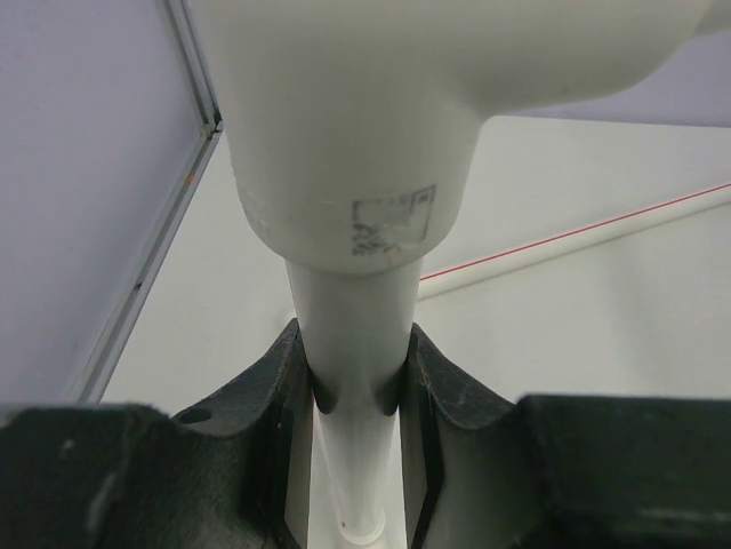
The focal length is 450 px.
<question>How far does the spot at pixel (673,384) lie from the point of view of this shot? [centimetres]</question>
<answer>40.9 centimeters</answer>
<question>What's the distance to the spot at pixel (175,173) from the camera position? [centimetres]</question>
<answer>60.3 centimeters</answer>
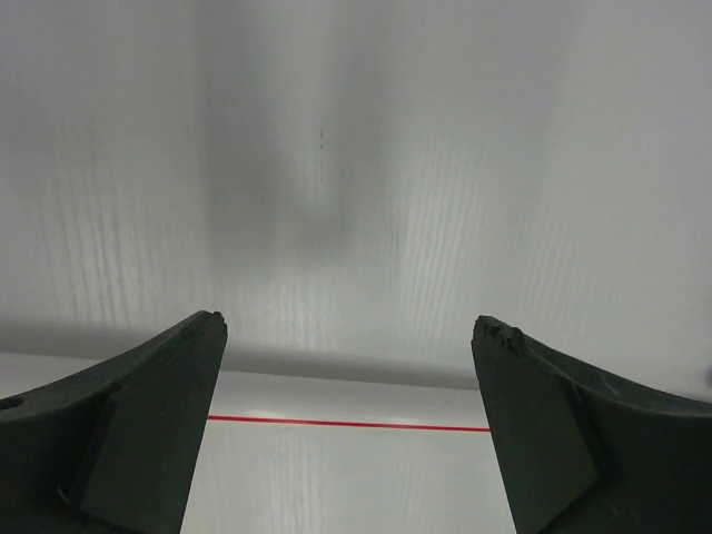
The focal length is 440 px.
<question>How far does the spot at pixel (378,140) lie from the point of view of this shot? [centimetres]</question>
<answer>19.1 centimeters</answer>
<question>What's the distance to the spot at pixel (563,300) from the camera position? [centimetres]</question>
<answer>24.4 centimeters</answer>
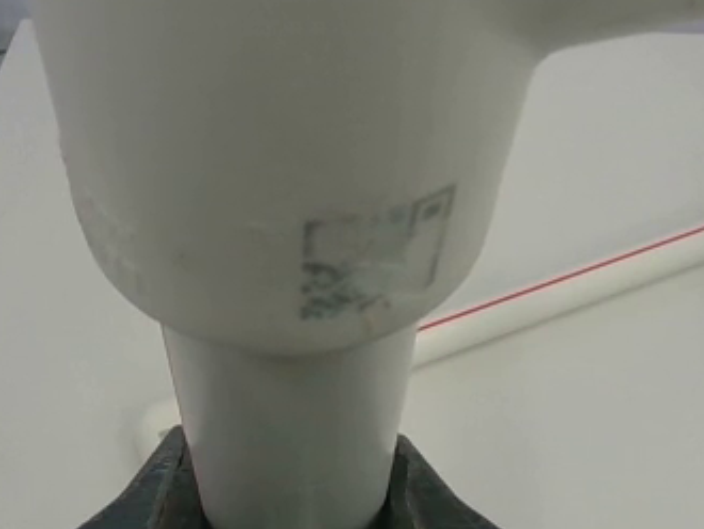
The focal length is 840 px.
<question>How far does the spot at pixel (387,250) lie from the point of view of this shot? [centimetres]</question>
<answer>7.0 centimeters</answer>
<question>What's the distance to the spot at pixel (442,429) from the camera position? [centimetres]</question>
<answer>45.3 centimeters</answer>
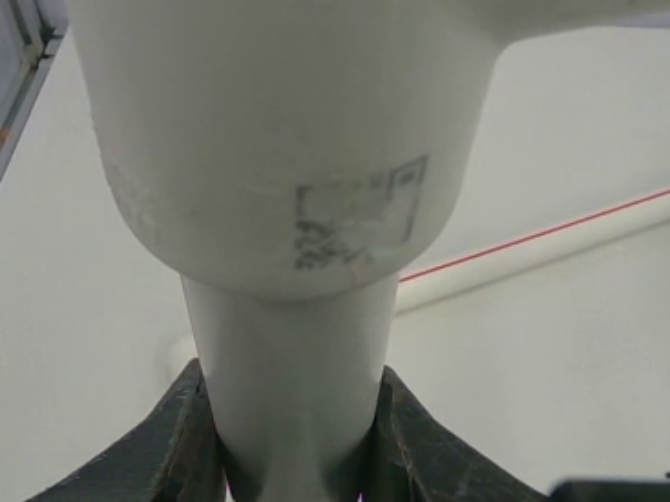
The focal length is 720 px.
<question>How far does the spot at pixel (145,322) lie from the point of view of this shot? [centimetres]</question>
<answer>47.2 centimeters</answer>
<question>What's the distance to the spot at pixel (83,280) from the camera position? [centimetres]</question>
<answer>49.2 centimeters</answer>
